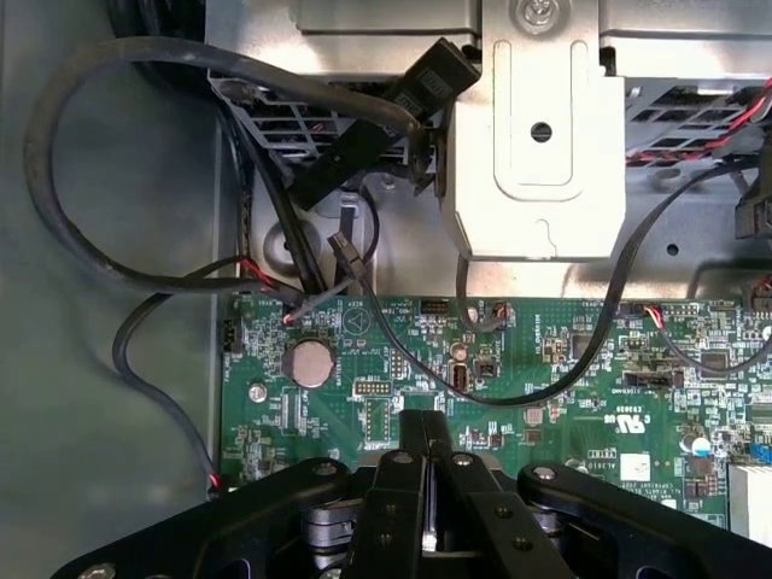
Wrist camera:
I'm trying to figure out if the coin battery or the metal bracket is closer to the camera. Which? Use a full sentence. Between the coin battery and the metal bracket, the lens is nearest to the metal bracket.
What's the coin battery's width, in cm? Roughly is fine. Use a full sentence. Edge to edge, the coin battery spans 2 centimetres.
